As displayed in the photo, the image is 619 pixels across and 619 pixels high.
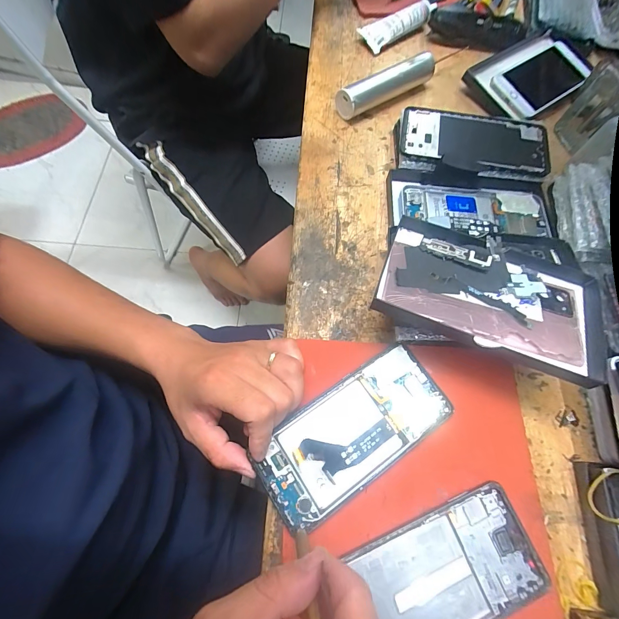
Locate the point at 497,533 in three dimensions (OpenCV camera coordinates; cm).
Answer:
(14.2, 16.9, 24.2)

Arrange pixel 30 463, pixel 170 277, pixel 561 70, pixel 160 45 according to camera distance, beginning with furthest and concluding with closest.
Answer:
pixel 170 277 > pixel 561 70 > pixel 160 45 > pixel 30 463

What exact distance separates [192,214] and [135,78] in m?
0.221

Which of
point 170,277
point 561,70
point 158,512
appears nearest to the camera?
point 158,512

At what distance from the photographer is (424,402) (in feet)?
0.885

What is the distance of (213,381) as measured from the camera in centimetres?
23.6

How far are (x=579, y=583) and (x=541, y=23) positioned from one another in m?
0.622

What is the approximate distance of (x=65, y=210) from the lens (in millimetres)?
1094

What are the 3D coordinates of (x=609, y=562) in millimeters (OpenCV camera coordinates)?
(214, 180, 228)

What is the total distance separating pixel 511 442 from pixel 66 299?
42.4 cm

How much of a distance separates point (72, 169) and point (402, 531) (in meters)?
1.431

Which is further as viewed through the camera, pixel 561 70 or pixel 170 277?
pixel 170 277

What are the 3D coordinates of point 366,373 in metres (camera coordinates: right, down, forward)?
(0.049, 0.055, 0.275)

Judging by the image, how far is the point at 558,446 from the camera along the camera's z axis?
27.4 centimetres

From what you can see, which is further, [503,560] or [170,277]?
[170,277]

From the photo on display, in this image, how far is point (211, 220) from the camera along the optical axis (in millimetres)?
586

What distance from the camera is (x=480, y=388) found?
0.947ft

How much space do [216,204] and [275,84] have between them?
0.247 m

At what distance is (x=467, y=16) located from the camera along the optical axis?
15.95 inches

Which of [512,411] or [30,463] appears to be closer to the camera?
[30,463]

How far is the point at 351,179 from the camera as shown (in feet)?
1.196

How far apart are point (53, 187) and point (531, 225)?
1.398m

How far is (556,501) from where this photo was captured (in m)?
0.259
